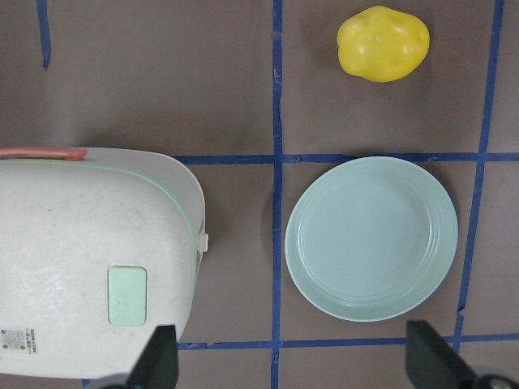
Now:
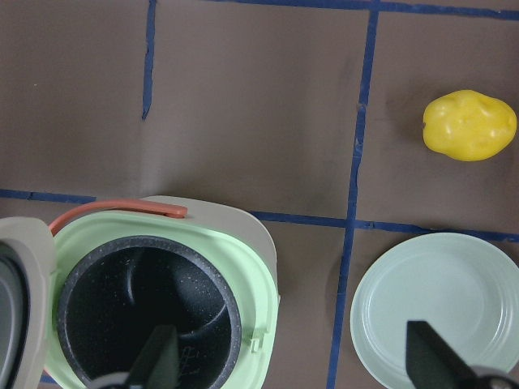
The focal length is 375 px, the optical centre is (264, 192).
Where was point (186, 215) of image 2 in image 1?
[86, 158]
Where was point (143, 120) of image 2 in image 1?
[45, 69]
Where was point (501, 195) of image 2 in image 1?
[422, 115]
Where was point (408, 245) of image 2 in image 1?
[335, 173]
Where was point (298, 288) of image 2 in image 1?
[234, 229]
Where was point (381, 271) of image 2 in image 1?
[311, 203]
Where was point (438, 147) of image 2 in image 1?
[354, 70]
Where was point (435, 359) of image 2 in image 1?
on the gripper
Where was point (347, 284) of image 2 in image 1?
[281, 220]
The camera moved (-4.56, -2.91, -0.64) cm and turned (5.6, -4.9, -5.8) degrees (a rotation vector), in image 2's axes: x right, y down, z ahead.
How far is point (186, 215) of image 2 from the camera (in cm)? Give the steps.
In image 1: (86, 158)
Lens distortion: small
With the camera's turn undone = (86, 158) rotated by (-5.6, 4.9, 5.8) degrees = (127, 180)
Shift in x = 127 - 186 = -59 px
Pixels from centre = 127 - 264 = -137 px
Depth = (focal length · move right - pixels from centre · move ahead) / shift = (375 · (-4.56) - (-137) · (-0.64)) / (-59) = (-1710 - 87.68) / (-59) = -1797.68 / (-59) = 30.5 cm
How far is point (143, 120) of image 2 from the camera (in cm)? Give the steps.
In image 1: (45, 69)
Lens distortion: small
With the camera's turn undone = (45, 69) rotated by (-5.6, 4.9, 5.8) degrees = (102, 94)
Shift in x = 102 - 143 = -41 px
Pixels from centre = 102 - 264 = -162 px
Depth = (focal length · move right - pixels from centre · move ahead) / shift = (375 · (-4.56) - (-162) · (-0.64)) / (-41) = (-1710 - 103.68) / (-41) = -1813.68 / (-41) = 44.2 cm
